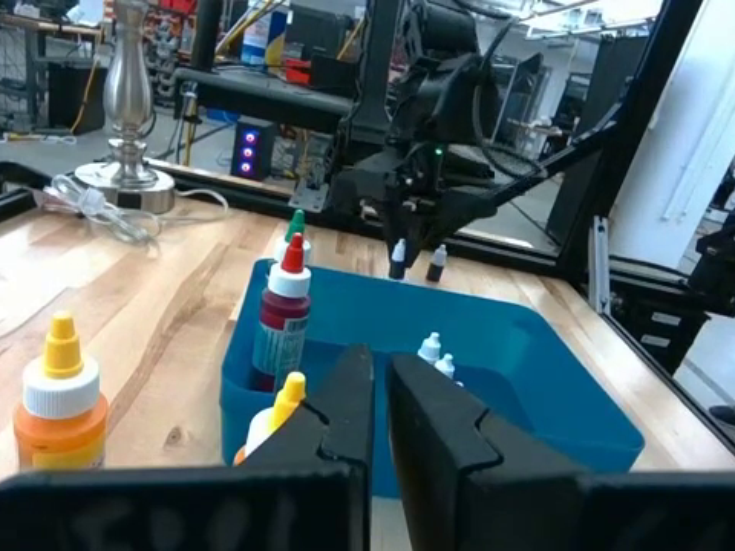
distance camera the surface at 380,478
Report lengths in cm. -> Somewhere near 29.8 centimetres.
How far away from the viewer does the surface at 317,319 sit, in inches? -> Roughly 17.4 inches.
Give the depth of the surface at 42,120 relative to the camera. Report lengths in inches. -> Around 141.1 inches.
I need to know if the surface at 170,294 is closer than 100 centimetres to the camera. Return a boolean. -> True
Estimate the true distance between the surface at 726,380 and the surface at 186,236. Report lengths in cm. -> Looks like 239.0 centimetres.
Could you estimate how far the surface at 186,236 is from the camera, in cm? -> 59.8 centimetres.
